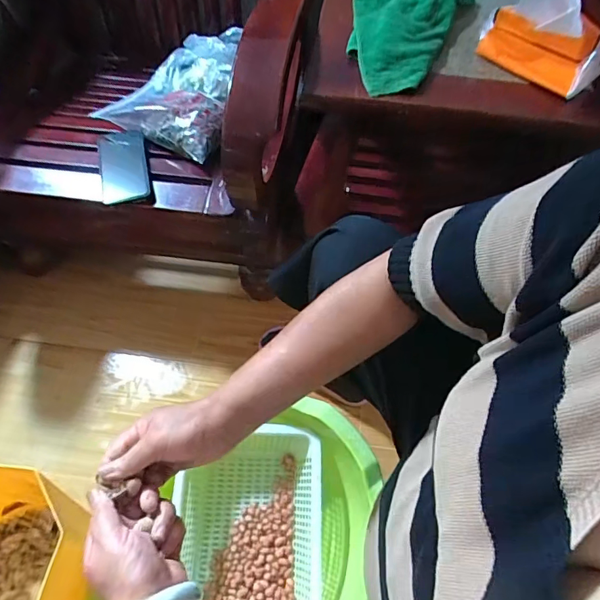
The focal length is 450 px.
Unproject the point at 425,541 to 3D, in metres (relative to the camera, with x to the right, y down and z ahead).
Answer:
(0.096, 0.185, 0.347)

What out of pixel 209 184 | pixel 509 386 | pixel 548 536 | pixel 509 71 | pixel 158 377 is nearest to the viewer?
pixel 548 536

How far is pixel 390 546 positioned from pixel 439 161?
75.9 centimetres

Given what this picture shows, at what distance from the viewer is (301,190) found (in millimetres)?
812

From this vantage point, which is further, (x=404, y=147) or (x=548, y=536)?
(x=404, y=147)

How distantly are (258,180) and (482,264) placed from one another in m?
0.41

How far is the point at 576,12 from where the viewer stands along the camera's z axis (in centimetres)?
52.2

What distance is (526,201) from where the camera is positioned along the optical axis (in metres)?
0.28

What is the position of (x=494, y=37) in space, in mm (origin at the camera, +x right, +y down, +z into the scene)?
(277, -374, 607)

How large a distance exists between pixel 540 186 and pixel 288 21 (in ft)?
1.77

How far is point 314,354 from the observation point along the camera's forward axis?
0.42m

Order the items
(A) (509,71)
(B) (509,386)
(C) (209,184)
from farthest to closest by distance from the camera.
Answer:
(C) (209,184) → (A) (509,71) → (B) (509,386)

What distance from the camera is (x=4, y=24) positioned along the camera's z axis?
0.98 meters

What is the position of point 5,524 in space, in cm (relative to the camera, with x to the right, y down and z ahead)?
(-41.8, 31.9, 66.7)

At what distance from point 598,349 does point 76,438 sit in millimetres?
877

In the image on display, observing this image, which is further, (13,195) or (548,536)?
(13,195)

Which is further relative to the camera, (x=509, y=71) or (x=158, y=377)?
(x=158, y=377)

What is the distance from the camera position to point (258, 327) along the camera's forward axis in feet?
3.16

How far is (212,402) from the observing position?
42.5cm

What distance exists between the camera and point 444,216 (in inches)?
14.70

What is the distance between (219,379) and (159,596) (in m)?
0.57

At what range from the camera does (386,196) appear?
947 mm

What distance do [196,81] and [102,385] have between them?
2.067 ft
